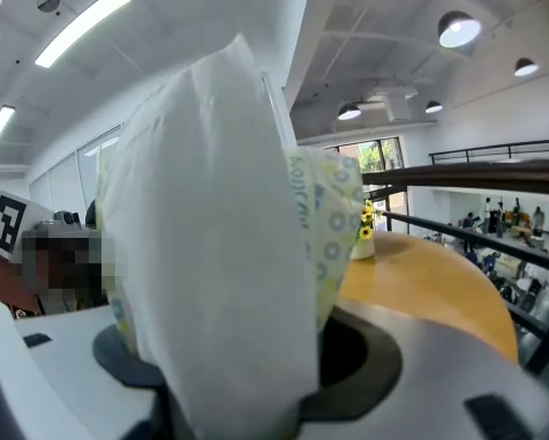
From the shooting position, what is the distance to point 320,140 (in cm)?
421.7

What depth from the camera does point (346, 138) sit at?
431.9 centimetres

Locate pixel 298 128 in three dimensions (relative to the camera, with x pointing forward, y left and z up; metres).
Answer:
(4.025, -0.644, 2.245)

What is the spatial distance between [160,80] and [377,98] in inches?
165.66

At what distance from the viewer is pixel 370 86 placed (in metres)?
3.508

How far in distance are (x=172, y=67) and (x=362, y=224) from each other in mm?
2531

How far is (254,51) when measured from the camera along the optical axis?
1493 mm

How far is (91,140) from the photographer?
4.796 feet

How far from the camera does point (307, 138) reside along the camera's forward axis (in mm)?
4105

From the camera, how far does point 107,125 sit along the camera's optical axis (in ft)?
4.787

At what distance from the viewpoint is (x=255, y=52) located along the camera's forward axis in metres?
1.500

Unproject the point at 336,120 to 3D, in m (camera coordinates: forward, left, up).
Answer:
(4.074, -1.671, 2.513)

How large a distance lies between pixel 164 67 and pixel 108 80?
0.959 metres

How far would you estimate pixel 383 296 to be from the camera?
13.86 inches

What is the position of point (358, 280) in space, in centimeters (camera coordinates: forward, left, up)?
(43.7, -22.0, -15.6)
